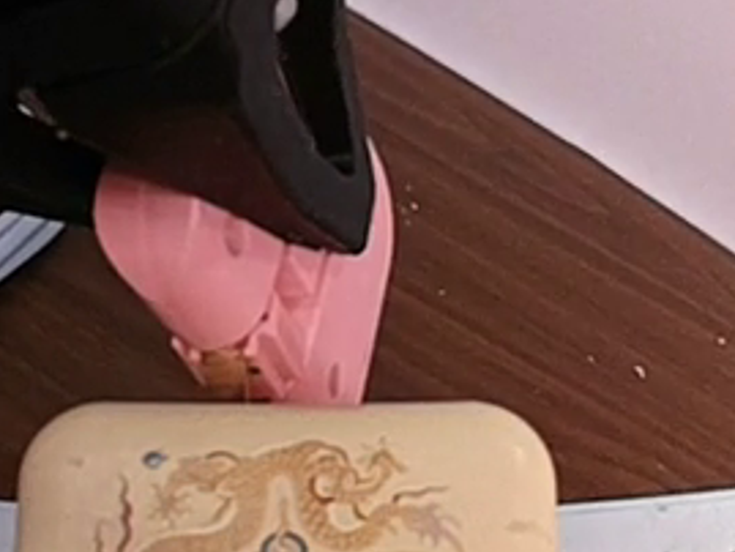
### Which is at a greater distance from the camera, the point at column 465, row 301 or the point at column 673, row 211?
the point at column 673, row 211

### I want to know how far the point at column 91, row 342 is from the camera. (in cm)
30.0cm

### Which one's further back, the point at column 454, row 91 or the point at column 83, row 233?
the point at column 454, row 91

### Which one's further back, the point at column 539, row 367 or the point at column 228, row 318?
the point at column 539, row 367

